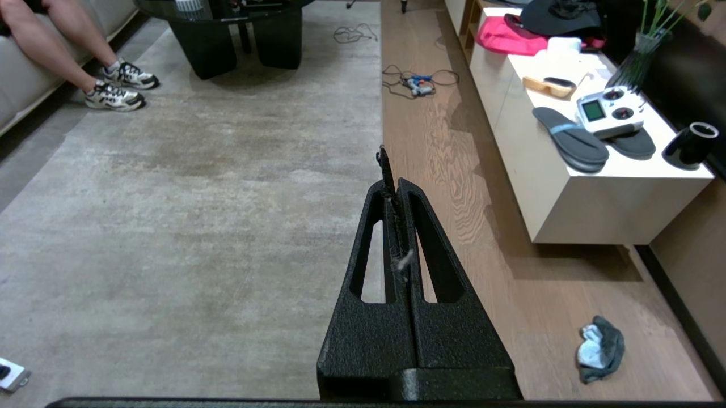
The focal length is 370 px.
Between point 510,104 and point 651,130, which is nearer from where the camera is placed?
point 651,130

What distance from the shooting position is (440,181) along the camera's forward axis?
4.983ft

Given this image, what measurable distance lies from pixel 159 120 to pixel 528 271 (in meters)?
1.75

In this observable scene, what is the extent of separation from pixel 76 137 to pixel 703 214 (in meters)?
2.40

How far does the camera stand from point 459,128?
5.799 ft

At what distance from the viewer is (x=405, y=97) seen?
1.94m

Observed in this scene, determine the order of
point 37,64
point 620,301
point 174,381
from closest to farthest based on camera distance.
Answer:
point 174,381 → point 620,301 → point 37,64

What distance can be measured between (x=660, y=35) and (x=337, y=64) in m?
1.53

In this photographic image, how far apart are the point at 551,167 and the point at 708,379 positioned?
71.8 centimetres

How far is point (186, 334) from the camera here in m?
1.07

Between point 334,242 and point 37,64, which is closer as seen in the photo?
point 334,242

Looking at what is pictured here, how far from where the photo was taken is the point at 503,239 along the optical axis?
1.32 metres

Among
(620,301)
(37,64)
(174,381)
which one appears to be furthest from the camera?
(37,64)

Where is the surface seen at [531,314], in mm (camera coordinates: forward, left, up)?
(1127, -518, -317)

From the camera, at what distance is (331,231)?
133.2 centimetres

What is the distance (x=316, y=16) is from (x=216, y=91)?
1.10 metres

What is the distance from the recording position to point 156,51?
2236 millimetres

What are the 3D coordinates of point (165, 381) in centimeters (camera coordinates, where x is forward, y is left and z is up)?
(99.2, 53.3, -46.0)

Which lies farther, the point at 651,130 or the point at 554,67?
the point at 554,67

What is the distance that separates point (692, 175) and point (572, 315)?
500 millimetres

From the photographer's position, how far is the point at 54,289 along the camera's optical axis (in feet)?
3.83

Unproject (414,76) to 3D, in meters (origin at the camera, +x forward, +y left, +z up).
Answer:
(2.063, -0.293, 0.760)

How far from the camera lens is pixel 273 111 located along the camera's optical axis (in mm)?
1827
